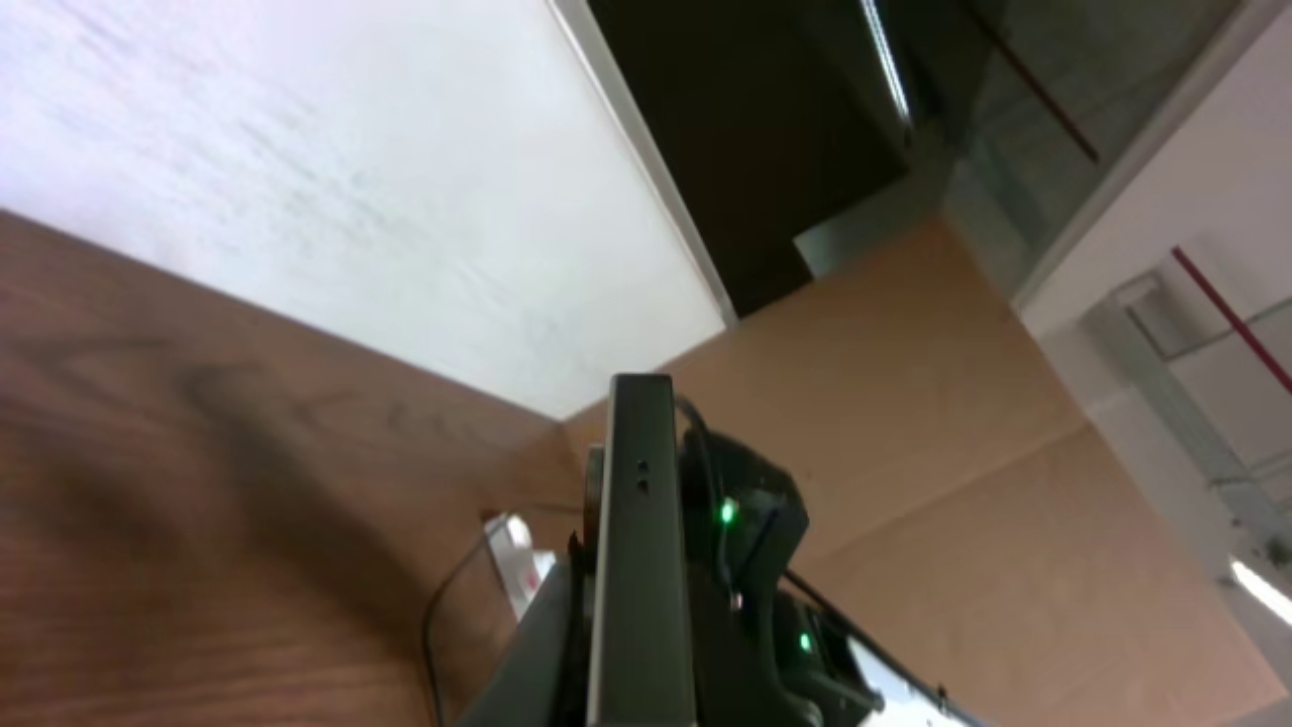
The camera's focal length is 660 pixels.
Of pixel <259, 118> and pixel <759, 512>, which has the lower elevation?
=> pixel <259, 118>
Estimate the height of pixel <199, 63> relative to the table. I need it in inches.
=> 6.3
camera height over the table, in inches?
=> 13.9
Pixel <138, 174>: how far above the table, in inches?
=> 2.7
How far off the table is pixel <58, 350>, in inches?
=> 0.0
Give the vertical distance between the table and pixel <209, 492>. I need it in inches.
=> 0.0
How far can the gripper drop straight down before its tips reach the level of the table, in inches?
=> 12.8
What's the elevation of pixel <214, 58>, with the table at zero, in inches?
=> 6.6
